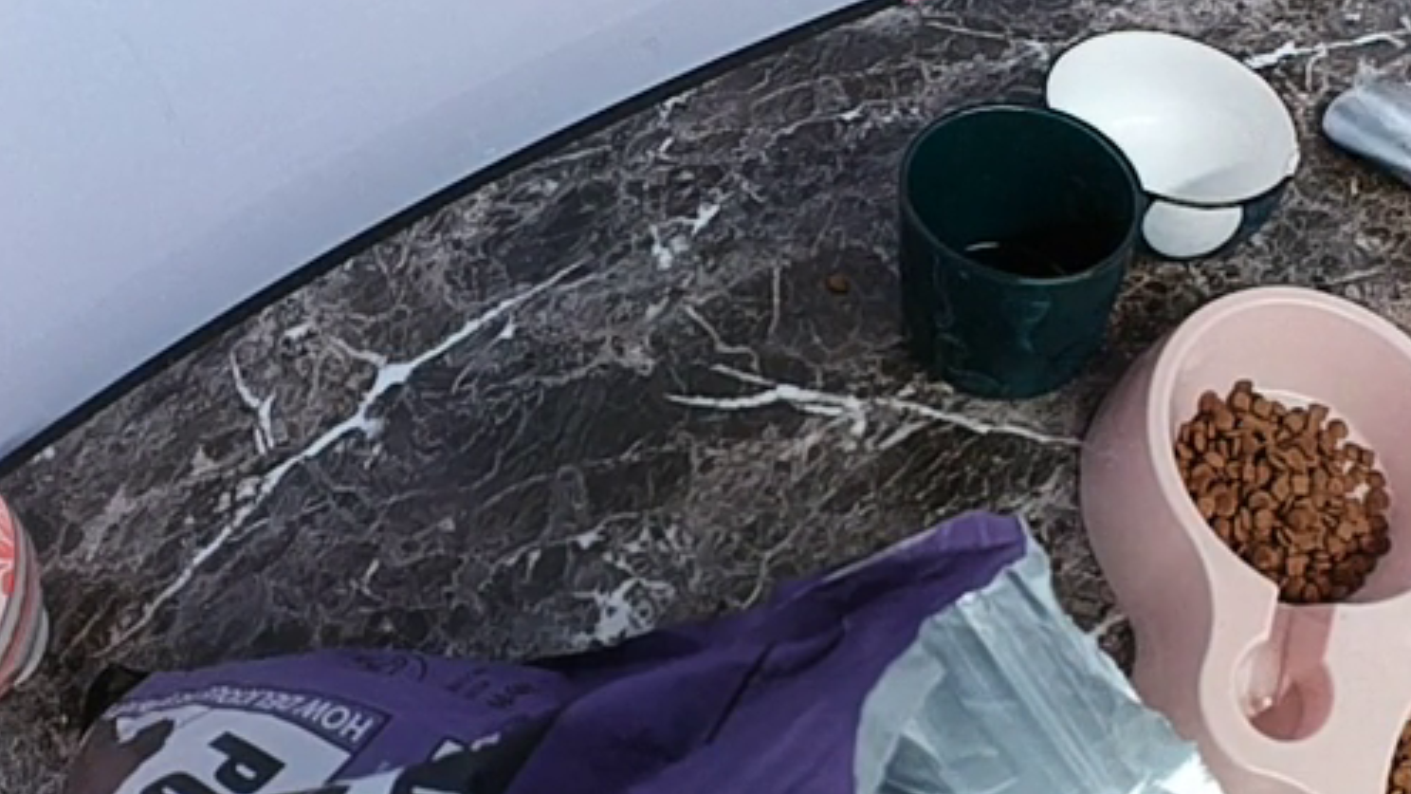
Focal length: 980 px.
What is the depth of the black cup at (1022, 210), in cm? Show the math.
Real size: about 11.2 cm
Endpoints: (1022, 106), (1022, 397)
Apparent size = 397 - 106 = 291 px
Depth = focal length * real size / apparent size = 980 * 11.2 / 291 = 37.7 cm
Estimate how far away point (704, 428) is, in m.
0.39
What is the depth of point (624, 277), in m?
0.43
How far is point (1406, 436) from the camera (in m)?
0.33
